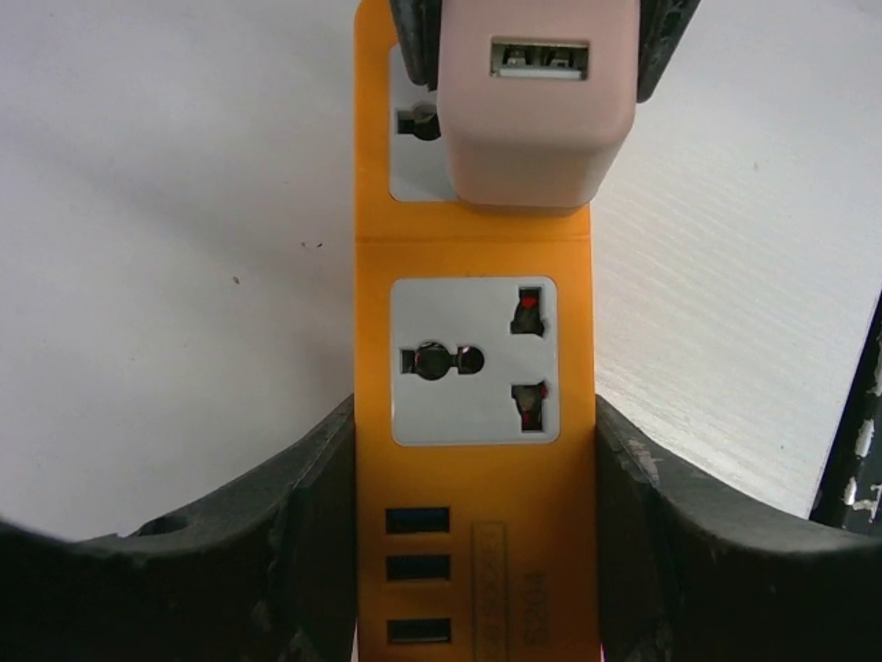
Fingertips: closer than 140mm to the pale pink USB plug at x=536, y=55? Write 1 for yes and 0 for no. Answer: 1
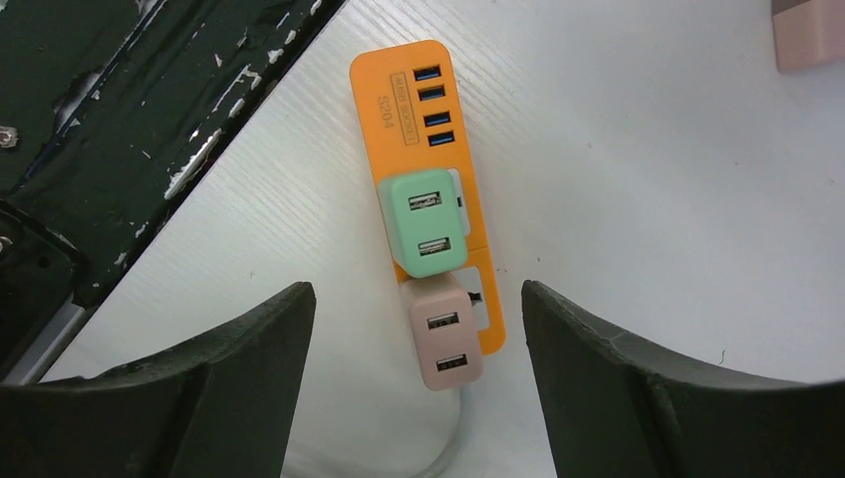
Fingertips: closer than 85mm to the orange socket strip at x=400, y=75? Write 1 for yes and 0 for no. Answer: 0
